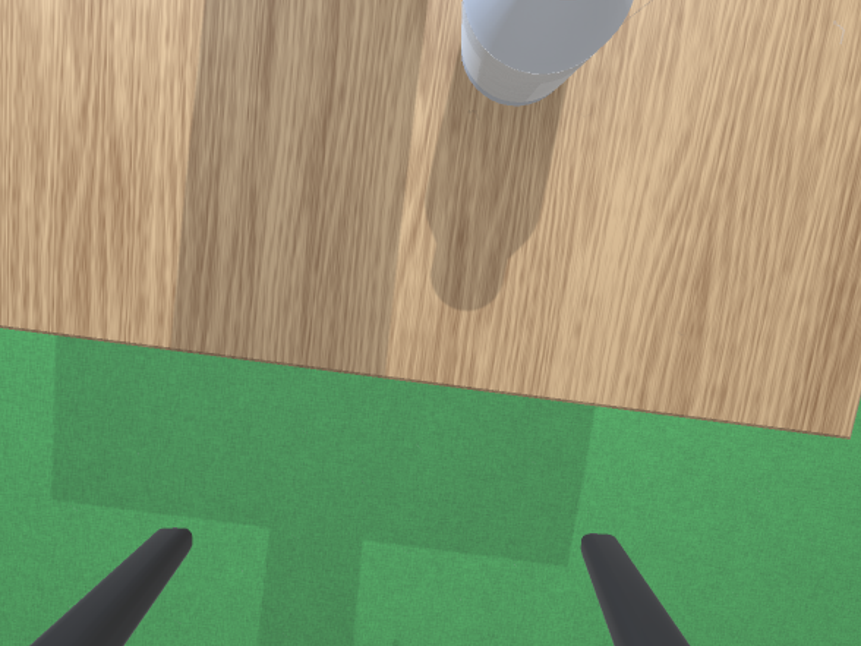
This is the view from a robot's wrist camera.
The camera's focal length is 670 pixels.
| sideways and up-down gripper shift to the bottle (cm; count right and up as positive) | (3.5, 11.1) |
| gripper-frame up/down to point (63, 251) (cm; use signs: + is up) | 4.0 |
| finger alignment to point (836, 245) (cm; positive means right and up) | (18.8, 4.4) |
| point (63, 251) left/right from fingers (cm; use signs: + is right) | -16.7 |
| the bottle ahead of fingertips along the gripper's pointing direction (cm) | 5.9 |
